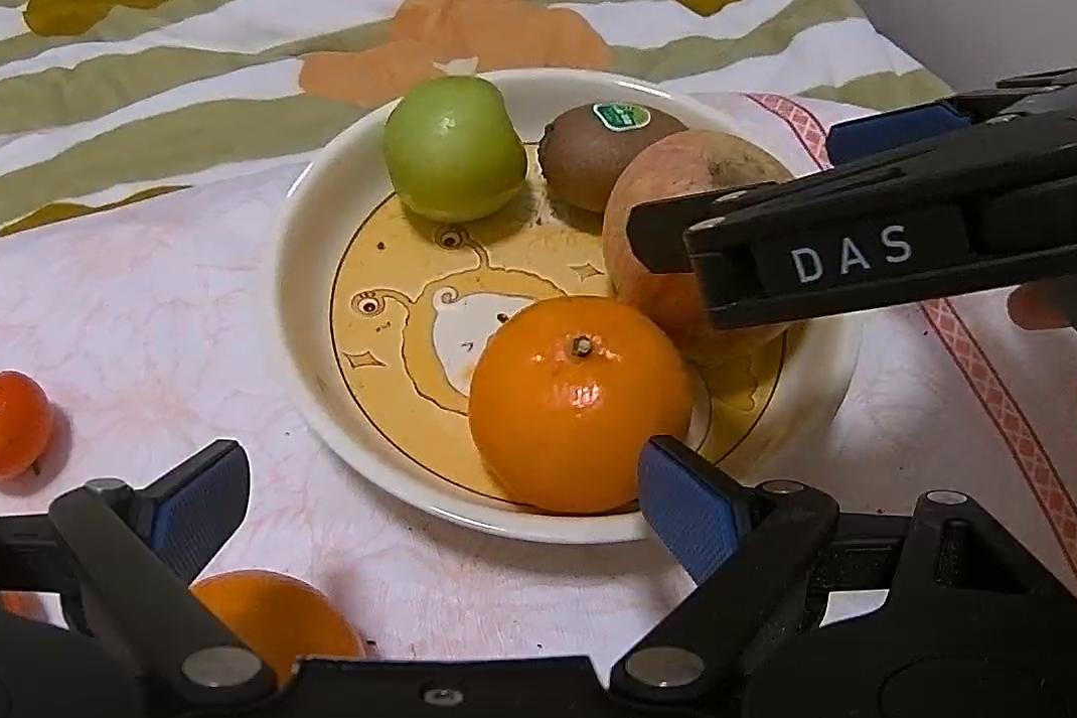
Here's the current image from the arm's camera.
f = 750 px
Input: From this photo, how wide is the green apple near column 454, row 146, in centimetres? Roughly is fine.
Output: Close to 5 cm.
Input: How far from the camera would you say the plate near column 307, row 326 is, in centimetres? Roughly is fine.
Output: About 24 cm from the camera.
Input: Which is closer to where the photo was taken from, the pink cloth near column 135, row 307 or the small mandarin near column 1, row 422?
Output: Going with the small mandarin.
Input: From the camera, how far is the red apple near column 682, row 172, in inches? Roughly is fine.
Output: 8 in from the camera.
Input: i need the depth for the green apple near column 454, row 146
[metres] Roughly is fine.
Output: About 0.26 m from the camera.
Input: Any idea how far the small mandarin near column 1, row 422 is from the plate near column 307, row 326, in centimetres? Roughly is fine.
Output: It's about 11 cm.
